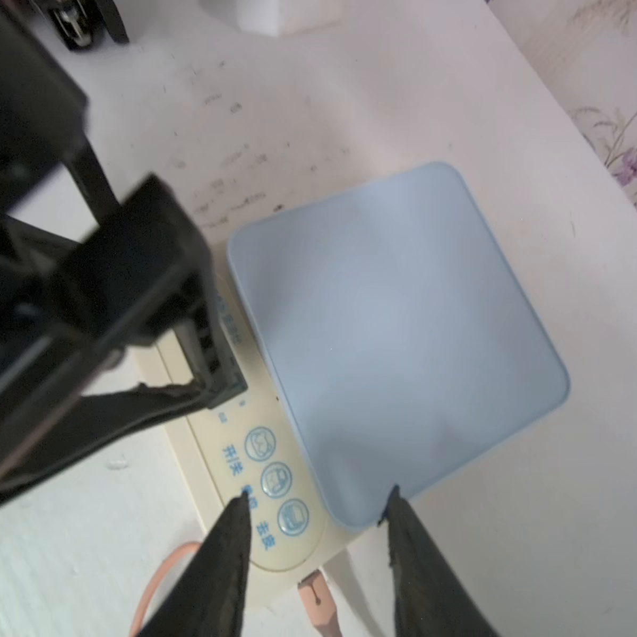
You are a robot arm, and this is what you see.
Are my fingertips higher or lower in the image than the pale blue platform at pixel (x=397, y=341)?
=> lower
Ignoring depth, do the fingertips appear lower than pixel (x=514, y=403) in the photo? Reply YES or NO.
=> YES
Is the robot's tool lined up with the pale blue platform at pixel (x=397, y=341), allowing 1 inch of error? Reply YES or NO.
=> NO
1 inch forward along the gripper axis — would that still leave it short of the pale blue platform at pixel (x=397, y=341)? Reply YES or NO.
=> YES
